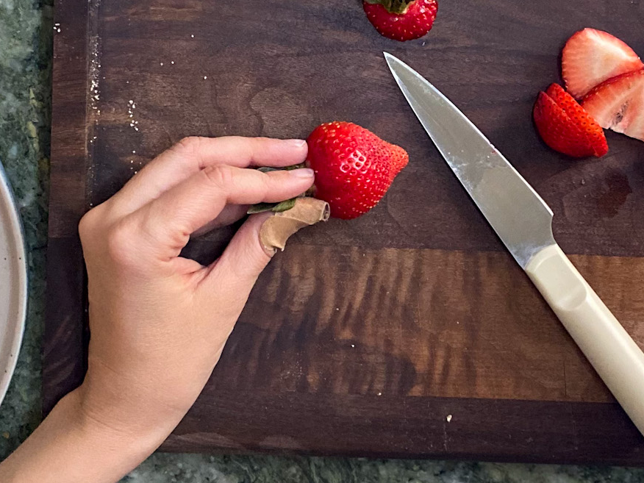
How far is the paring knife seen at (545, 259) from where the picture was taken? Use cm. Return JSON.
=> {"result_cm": 56.6}
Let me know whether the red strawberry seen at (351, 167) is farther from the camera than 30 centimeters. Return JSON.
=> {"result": true}
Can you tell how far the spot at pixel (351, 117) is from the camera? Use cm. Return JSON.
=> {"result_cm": 57.6}
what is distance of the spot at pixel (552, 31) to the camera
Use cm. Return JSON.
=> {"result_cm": 57.9}
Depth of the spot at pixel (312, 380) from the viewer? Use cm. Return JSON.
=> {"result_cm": 57.8}
